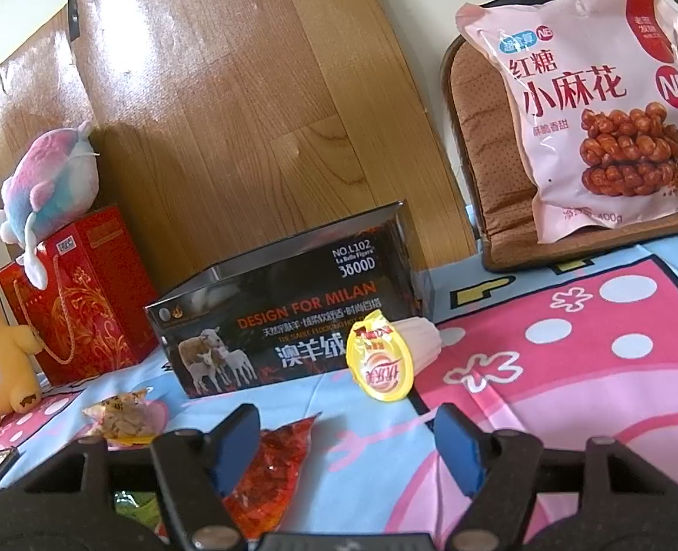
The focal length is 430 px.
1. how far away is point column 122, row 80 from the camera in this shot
48.8cm
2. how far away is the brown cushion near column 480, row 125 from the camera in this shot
41.8cm
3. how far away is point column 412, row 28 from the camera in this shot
41.1cm
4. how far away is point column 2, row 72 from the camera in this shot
51.7cm
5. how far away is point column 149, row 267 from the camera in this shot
57.5cm
